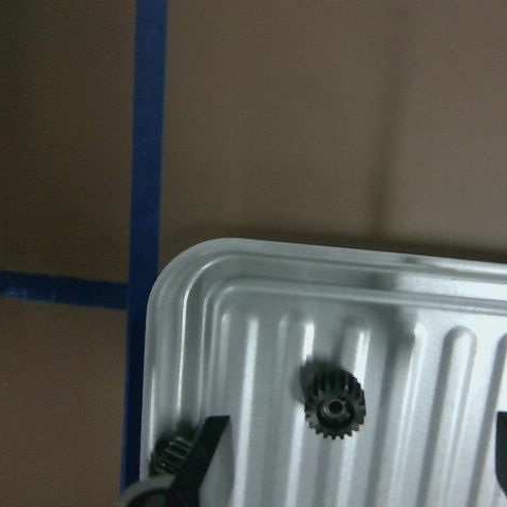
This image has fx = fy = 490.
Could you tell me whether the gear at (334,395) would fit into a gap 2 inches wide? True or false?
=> true
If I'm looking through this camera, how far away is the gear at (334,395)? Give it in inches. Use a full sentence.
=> The gear at (334,395) sits 6.8 inches from the camera.
